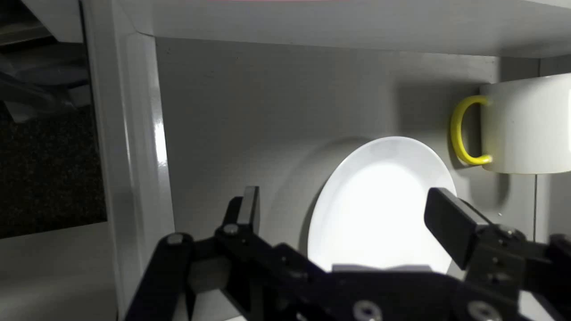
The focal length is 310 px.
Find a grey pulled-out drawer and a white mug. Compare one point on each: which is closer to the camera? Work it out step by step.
Grey pulled-out drawer: pixel (249, 98), depth ≈ 24.4 cm
White mug: pixel (527, 125), depth ≈ 30.8 cm
Comparison: 24.4 < 30.8
Closer to the camera: grey pulled-out drawer
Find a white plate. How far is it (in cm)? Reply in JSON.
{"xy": [379, 209], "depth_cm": 30.7}
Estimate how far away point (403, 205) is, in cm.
32.0
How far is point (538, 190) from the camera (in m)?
0.429
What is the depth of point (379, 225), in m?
0.309
